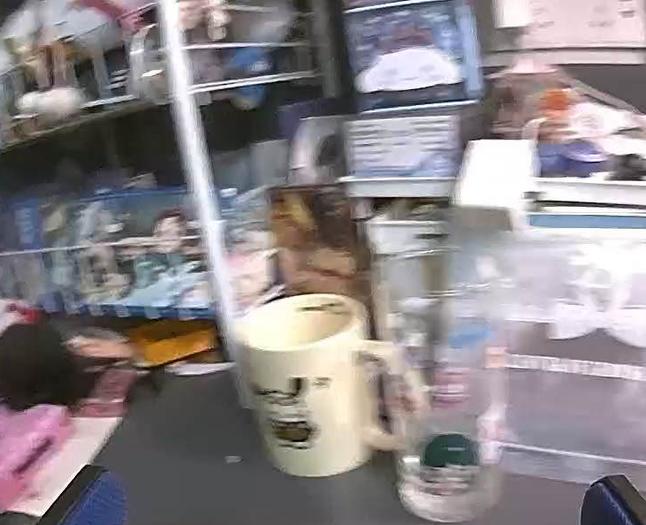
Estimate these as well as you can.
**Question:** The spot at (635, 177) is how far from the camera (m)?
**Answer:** 0.318 metres.

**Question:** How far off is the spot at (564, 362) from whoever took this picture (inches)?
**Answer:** 12.2 inches.

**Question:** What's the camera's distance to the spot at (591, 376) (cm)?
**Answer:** 30.0 centimetres.

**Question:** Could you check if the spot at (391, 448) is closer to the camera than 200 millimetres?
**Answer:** No.

